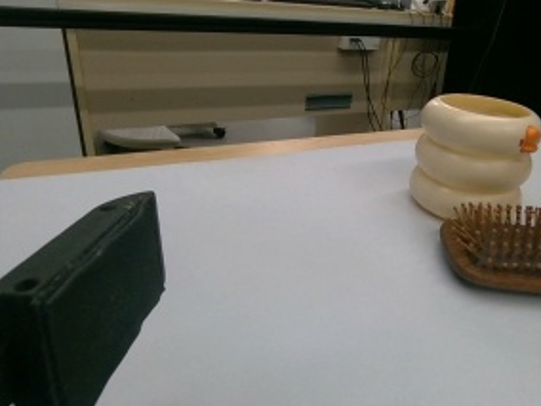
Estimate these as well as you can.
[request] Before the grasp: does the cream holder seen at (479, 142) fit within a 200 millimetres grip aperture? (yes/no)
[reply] yes
